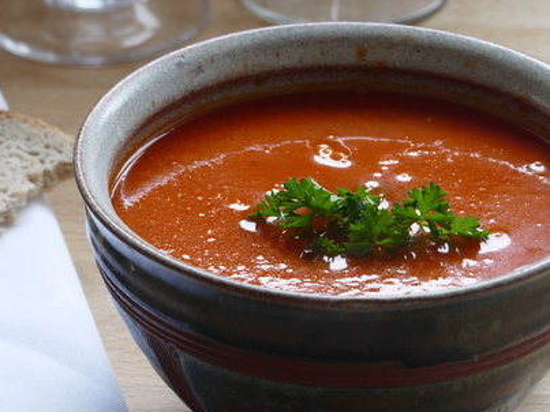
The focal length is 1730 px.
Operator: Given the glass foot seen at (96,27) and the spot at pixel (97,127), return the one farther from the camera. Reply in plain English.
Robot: The glass foot seen at (96,27), it's more distant.
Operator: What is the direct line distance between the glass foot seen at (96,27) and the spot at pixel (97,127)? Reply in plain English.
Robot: I get 23.3 centimeters.
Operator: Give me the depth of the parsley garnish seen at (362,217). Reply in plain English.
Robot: Around 33.8 centimeters.
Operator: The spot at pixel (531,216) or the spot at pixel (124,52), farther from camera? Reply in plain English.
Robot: I think the spot at pixel (124,52).
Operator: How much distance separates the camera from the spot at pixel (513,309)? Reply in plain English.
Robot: It's about 31.1 centimeters away.
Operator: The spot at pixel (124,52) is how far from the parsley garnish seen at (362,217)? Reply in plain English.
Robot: They're about 23.4 centimeters apart.
